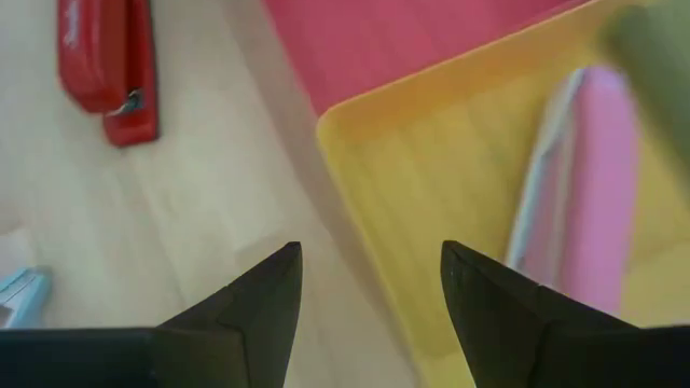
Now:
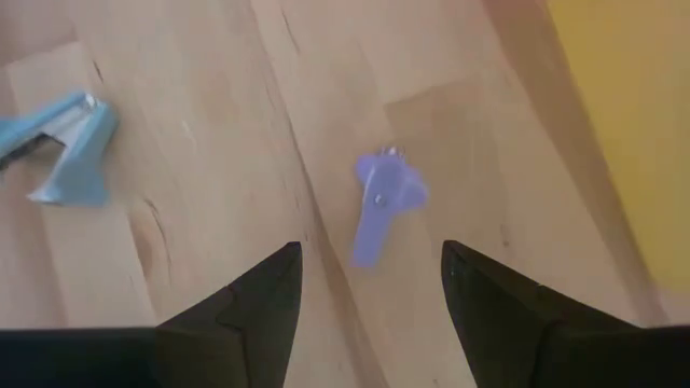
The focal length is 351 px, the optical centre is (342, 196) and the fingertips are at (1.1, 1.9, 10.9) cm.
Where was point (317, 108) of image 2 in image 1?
[190, 258]
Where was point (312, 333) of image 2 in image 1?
out of view
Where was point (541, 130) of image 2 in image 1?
[341, 260]
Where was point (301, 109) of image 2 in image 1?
[179, 259]
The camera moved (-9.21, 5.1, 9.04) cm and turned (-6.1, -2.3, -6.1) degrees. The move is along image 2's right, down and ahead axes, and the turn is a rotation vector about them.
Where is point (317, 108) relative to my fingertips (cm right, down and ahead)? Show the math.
In image 1: (190, 258)
Lens distortion: small
With the camera's turn undone = (190, 258) rotated by (6.1, 2.3, 6.1) degrees = (204, 204)
Shift in x = 204 - 317 = -113 px
Pixels from centre = 204 - 342 = -138 px
Depth = (focal length * move right - pixels from centre * move ahead) / shift = (351 * (-9.21) - (-138) * 9.04) / (-113) = (-3232.71 - (-1247.52)) / (-113) = -1985.19 / (-113) = 17.6 cm
Right of the camera = (x - centre x) * depth / focal length = (317 - 342) * 17.6 / 351 = -1.3 cm
Down from the camera = (y - centre y) * depth / focal length = (108 - 196) * 17.6 / 351 = -4.4 cm
Offset = (right, down, depth) - fingertips = (-1.3, -4.4, 17.6) - (1.1, 1.9, 10.9) = (-2.4, -6.3, 6.7) cm
Would closing now pinch that exact spot? no
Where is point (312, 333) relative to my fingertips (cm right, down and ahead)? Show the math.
In image 1: out of view, so can't triangulate
Estimated depth ~ 16.5 cm
Right of the camera = (x - centre x) * depth / focal length = (312 - 342) * 16.5 / 351 = -1.4 cm
Down from the camera = (y - centre y) * depth / focal length = (333 - 196) * 16.5 / 351 = 6.4 cm
Offset = (right, down, depth) - fingertips = (-1.4, 6.4, 16.5) - (1.1, 1.9, 10.9) = (-2.5, 4.5, 5.6) cm
Would closing now pinch that exact spot? no
